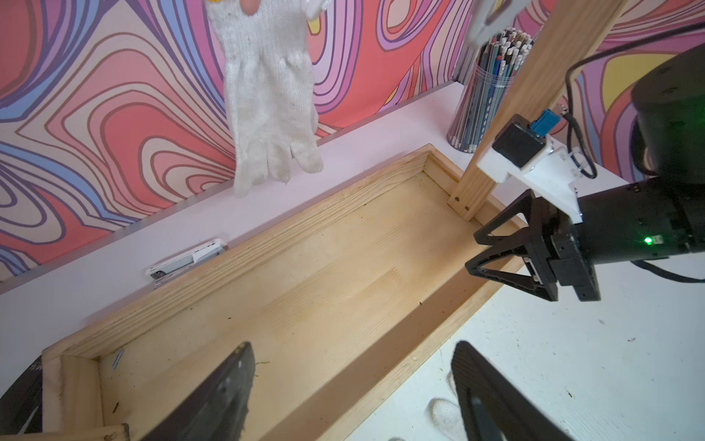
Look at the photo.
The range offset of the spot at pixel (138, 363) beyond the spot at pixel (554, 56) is 55 mm.
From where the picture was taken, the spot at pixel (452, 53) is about 639 mm away.
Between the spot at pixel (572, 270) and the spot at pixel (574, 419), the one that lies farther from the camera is the spot at pixel (574, 419).
